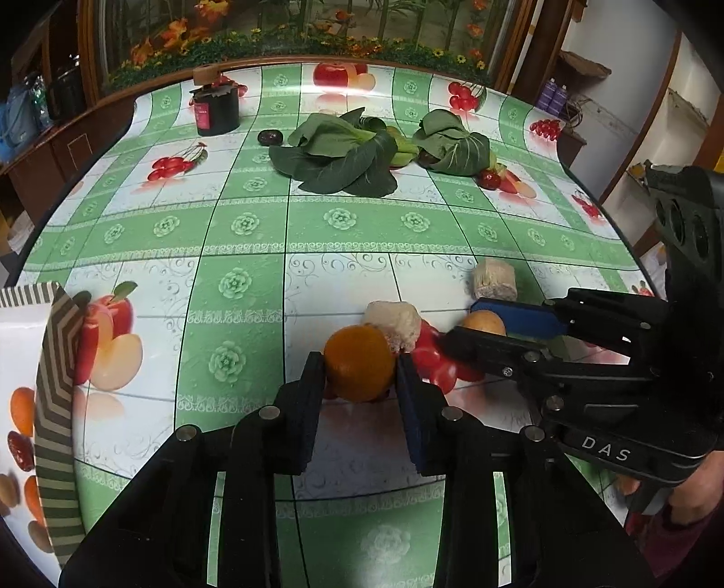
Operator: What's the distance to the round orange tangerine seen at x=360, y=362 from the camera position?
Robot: about 10.7 cm
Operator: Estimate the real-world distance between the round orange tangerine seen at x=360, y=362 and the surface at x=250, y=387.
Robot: about 5.9 cm
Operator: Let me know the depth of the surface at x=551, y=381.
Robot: about 8.5 cm
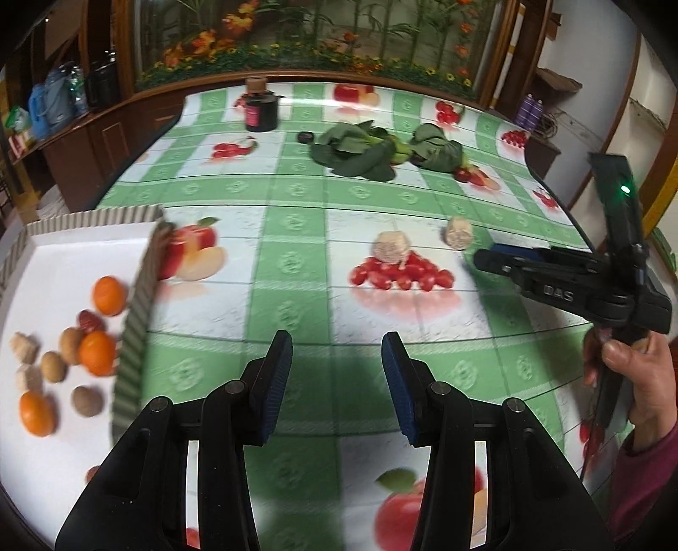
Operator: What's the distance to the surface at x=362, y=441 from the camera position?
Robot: about 13.2 cm
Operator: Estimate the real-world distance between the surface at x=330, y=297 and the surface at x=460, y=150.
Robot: about 30.4 cm
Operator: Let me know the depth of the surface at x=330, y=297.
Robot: about 19.3 cm
